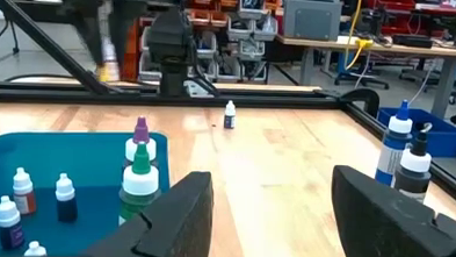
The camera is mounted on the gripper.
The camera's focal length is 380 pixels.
[request] In the wrist cam, what up/down offset separates the end effector's pointing axis from the bottle at (x=7, y=213)?
[reply] down 13.8 cm
[request] What lateral offset separates the green cap at (x=140, y=162) from the gripper's fingertips?
[reply] left 8.6 cm
[request] Am I to the right of the black cap at (x=419, y=142), meaning I should slide left?
[reply] no
[request] In this image, how far are the gripper's fingertips from the purple cap at (x=140, y=126)?
[reply] 25.7 cm
